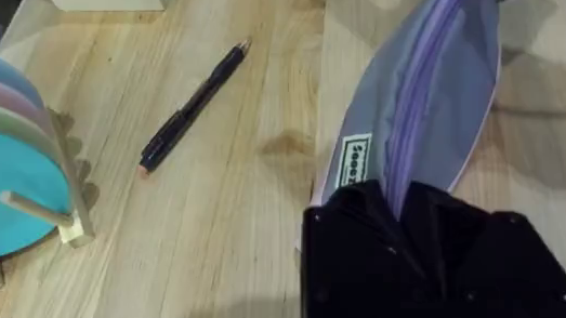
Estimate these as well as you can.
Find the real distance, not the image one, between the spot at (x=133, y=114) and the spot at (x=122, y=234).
Just about 10.3cm.
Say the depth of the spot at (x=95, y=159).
The camera is 31.8cm from the spot at (x=95, y=159).
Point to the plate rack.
(x=39, y=210)
